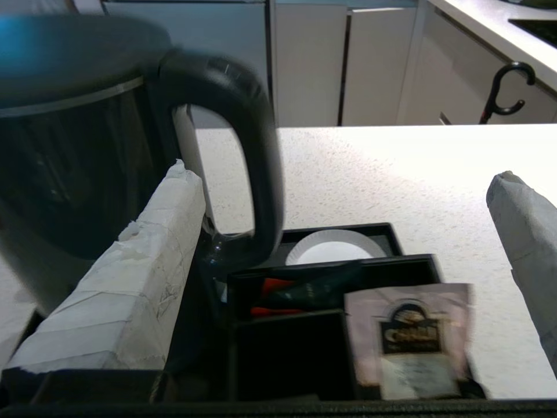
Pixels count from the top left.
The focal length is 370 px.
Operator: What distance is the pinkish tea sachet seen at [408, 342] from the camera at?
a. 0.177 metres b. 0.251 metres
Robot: b
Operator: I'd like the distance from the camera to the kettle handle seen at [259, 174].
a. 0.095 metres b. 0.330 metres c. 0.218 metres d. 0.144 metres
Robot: c
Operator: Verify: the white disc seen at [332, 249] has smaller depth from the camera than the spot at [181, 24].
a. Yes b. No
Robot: a
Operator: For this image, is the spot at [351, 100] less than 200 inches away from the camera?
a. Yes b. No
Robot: a
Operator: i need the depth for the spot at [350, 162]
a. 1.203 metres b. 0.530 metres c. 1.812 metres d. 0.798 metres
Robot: b
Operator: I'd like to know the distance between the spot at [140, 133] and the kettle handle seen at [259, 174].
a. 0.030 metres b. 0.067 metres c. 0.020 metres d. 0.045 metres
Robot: b
